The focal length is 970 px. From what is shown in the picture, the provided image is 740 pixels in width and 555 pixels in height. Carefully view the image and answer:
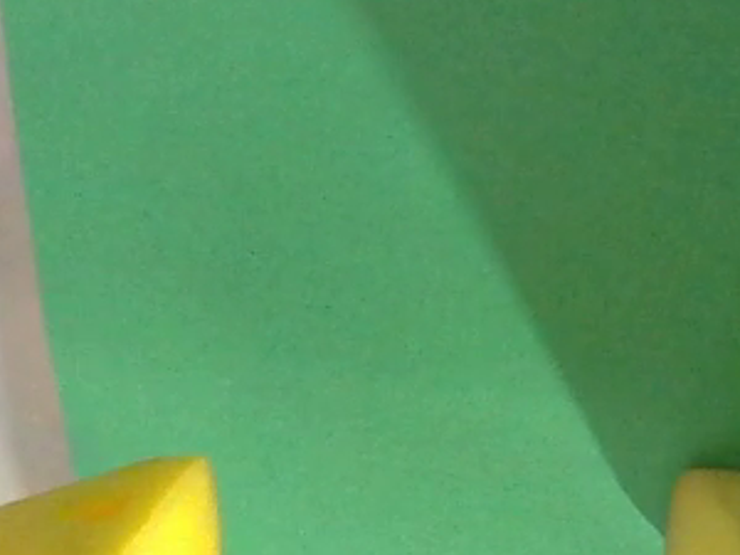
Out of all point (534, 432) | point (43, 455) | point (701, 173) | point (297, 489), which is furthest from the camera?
point (43, 455)

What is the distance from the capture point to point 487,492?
0.342 feet

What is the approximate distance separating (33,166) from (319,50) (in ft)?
0.163

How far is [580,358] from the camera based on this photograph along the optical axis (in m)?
0.090

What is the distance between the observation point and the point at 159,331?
4.79 inches

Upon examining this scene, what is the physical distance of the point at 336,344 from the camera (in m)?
0.106

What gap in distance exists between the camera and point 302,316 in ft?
0.351

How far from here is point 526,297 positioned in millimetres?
90

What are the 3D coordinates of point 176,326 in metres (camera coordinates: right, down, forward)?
(-0.023, 0.006, 0.120)

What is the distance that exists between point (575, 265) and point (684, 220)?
1.1 cm

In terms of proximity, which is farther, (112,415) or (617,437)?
(112,415)

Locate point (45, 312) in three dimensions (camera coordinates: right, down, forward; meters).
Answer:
(-0.043, 0.004, 0.136)

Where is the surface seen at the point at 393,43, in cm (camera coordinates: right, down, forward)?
(0.2, -2.1, 8.5)

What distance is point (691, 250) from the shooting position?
7.9 cm

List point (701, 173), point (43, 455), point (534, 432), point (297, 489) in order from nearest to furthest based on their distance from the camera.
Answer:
1. point (701, 173)
2. point (534, 432)
3. point (297, 489)
4. point (43, 455)

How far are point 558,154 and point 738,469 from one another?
0.034 meters

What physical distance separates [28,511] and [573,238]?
0.166 ft

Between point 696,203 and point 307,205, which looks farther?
point 307,205

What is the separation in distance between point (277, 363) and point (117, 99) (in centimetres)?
3.4

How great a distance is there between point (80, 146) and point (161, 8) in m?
0.024

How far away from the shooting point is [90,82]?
0.356 feet

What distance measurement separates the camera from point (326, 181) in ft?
0.316

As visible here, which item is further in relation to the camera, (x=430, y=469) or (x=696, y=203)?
(x=430, y=469)
